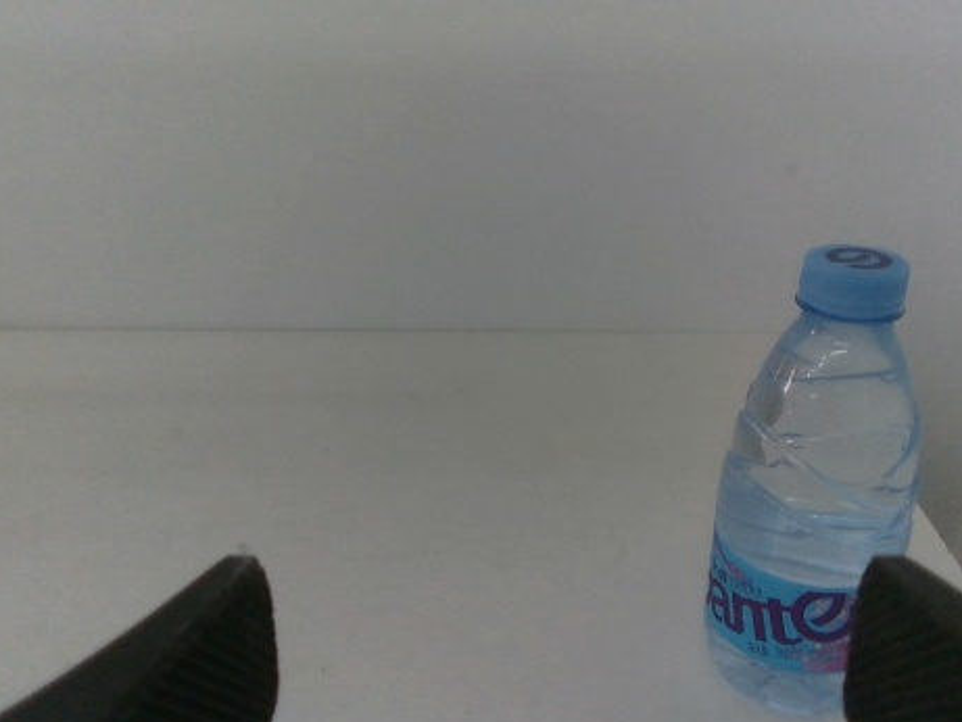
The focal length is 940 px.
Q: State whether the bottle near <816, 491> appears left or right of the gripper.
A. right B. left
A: A
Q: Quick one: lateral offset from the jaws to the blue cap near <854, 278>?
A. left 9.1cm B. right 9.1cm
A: B
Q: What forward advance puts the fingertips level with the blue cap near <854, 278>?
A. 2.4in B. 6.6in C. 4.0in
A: B
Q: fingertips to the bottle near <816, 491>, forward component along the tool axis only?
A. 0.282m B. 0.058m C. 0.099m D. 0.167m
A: D
